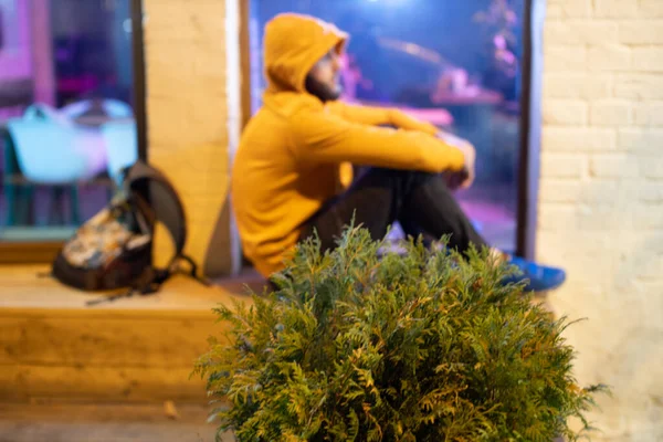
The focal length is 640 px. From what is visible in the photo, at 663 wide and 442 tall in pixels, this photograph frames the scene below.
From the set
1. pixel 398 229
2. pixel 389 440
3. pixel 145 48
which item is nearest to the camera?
pixel 389 440

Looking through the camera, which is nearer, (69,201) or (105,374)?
(105,374)

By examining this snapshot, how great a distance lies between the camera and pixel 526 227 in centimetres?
245

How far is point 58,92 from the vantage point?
2855 millimetres

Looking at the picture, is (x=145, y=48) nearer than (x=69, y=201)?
Yes

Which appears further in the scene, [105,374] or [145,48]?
[145,48]

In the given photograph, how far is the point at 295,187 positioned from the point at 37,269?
1258mm

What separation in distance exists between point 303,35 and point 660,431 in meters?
1.79

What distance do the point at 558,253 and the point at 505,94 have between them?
77cm

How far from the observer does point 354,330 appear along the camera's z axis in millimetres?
847

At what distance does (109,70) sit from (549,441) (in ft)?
8.07

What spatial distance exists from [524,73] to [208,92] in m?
1.19

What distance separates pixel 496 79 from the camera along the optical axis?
269 cm

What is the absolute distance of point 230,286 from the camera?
2312 mm

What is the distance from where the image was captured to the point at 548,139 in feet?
7.22

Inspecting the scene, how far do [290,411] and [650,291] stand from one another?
1.80 meters

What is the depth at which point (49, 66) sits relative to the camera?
2.89 m

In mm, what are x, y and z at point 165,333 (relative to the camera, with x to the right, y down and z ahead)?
(-515, 347, 1980)

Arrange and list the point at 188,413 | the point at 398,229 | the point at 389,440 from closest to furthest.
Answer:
the point at 389,440, the point at 188,413, the point at 398,229

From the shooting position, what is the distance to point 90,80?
2.84 m

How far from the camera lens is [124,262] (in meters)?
2.25

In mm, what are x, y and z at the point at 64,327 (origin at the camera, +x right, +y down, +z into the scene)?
(-829, 331, 1987)

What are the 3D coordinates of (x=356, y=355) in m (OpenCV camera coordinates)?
(0.03, 0.18, 0.84)
